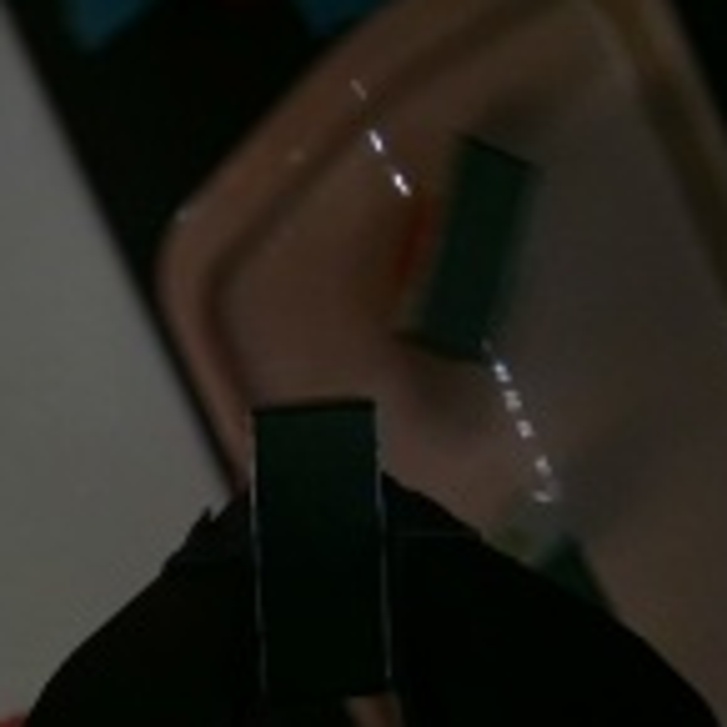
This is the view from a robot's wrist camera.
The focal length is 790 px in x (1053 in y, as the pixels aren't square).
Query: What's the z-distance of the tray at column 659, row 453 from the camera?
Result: The z-distance from the camera to the tray at column 659, row 453 is 23.4 cm.
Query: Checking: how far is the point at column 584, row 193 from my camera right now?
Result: As far as I can tell, the point at column 584, row 193 is 22.8 cm from the camera.
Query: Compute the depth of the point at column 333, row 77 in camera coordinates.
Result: As far as I can tell, the point at column 333, row 77 is 21.1 cm from the camera.
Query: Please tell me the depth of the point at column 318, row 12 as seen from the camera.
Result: In this image, the depth of the point at column 318, row 12 is roughly 21.6 cm.
